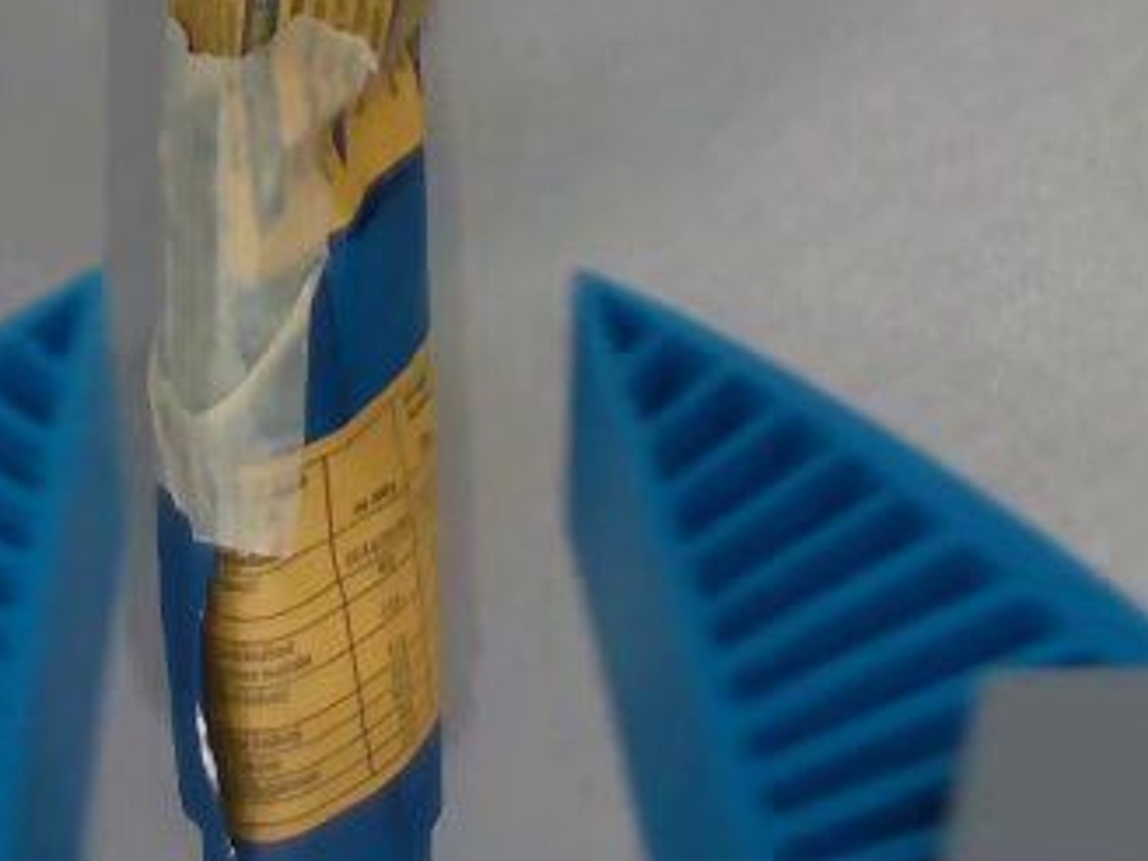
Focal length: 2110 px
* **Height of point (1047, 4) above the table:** 0 centimeters
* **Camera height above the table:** 24 centimeters
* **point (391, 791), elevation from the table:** 3 centimeters
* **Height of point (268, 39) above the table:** 4 centimeters
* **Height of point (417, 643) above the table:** 2 centimeters
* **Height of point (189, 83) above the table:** 3 centimeters
